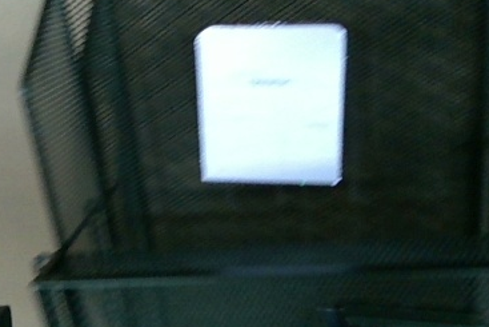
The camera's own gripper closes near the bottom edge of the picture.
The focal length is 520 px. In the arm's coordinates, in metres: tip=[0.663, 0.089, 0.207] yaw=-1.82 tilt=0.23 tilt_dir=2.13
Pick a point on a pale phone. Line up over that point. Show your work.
Pale phone: pixel (271, 103)
Spot straight below the gripper: (215, 180)
Offset right in the picture ≈ 0.029 m
Offset up in the picture ≈ 0.045 m
Picture right, in the arm's axes = (cos(yaw), sin(yaw)) = (cos(-1.82), sin(-1.82)) = (-0.247, -0.969)
Picture up, in the arm's axes = (-sin(yaw), cos(yaw)) = (0.969, -0.247)
Move = offset right × picture right + offset up × picture up = 0.029 × (-0.247, -0.969) + 0.045 × (0.969, -0.247) = (0.036, -0.039) m
Goal = tip + move = (0.663, 0.089) + (0.036, -0.039) = (0.699, 0.050) m
Distance to move = √(0.036² + (-0.039)²) = 0.053 m
Lined up already (within 0.02 m)? 0.053 ≥ 0.02, so no
